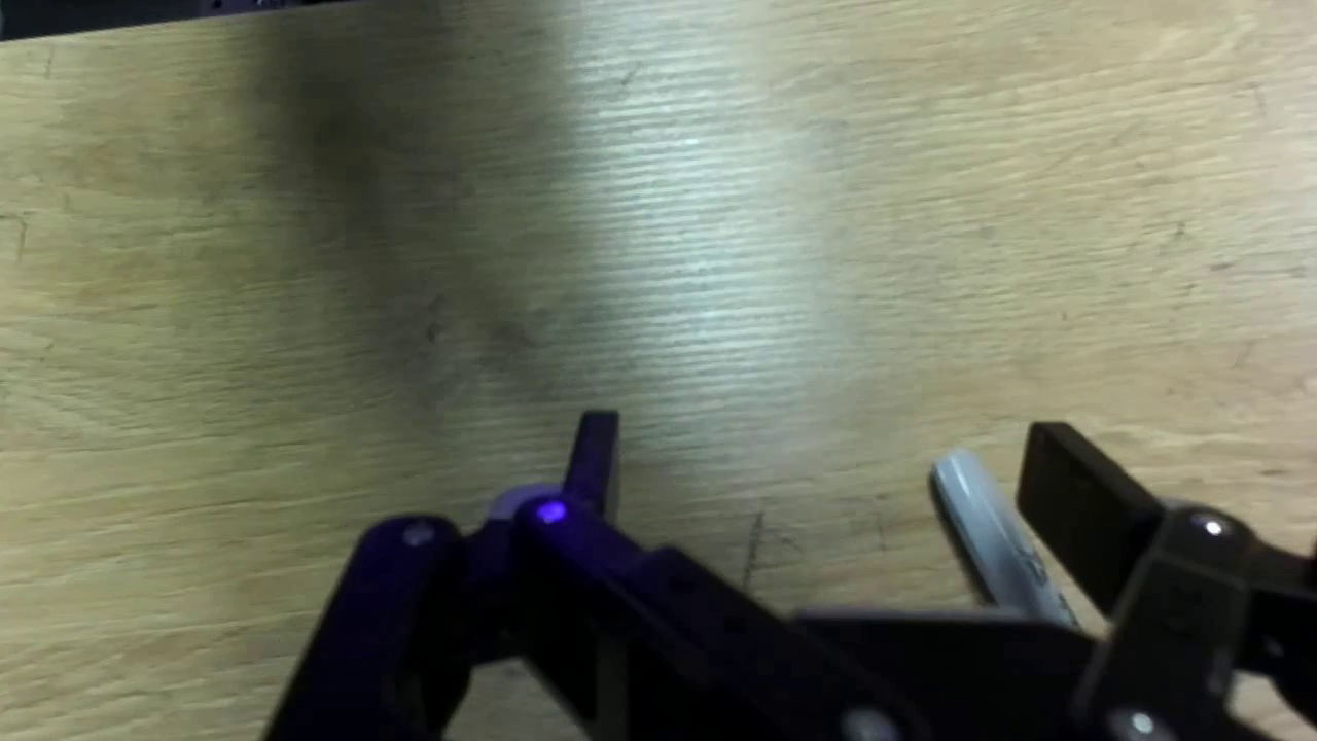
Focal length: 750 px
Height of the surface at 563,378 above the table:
0.0 cm
